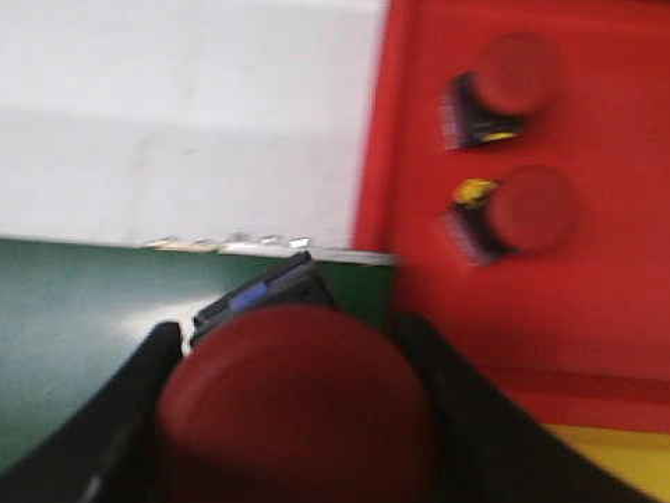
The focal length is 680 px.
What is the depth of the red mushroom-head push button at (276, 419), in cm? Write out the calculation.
Actual span: about 3.4 cm
Edge pixels: (157, 419), (430, 419)
Span in pixels = 430 - 157 = 273 px
Distance = focal length * actual span / span in pixels = 680 * 3.4 / 273 = 8.5 cm
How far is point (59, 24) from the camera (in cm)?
39.1
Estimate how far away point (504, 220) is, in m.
0.292
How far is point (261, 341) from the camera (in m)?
0.084
